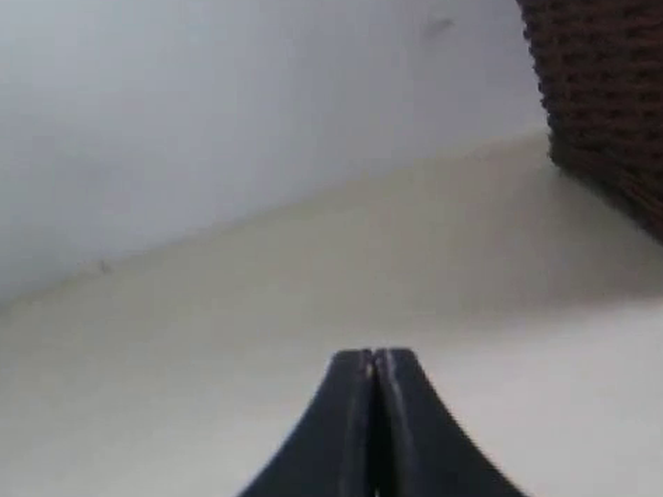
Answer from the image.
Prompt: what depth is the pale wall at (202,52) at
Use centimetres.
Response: Looks like 63.6 centimetres.

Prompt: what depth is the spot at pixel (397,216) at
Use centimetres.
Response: Looks like 60.8 centimetres.

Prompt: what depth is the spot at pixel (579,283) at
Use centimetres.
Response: Looks like 44.9 centimetres.

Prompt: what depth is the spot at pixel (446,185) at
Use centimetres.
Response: Looks like 63.0 centimetres.

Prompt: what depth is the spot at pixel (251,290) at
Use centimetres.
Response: Looks like 57.2 centimetres.

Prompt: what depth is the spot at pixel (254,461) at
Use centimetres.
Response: Looks like 40.5 centimetres.

